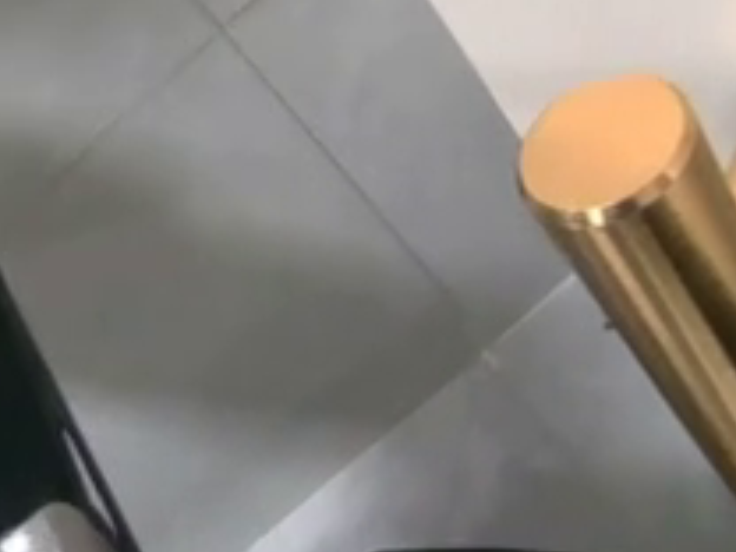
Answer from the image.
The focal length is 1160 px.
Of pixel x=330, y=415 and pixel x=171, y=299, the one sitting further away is pixel x=330, y=415.
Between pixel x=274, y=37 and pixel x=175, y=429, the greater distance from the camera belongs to pixel x=175, y=429.
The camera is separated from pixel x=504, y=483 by 89.3 cm.
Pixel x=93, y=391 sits 80.1 cm from the camera.
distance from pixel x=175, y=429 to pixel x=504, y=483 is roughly 25.5 cm
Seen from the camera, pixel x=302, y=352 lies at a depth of 85.2 cm.
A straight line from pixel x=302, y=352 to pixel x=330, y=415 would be 7.5 cm long.
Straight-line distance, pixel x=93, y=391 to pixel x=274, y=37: 28.7 cm.
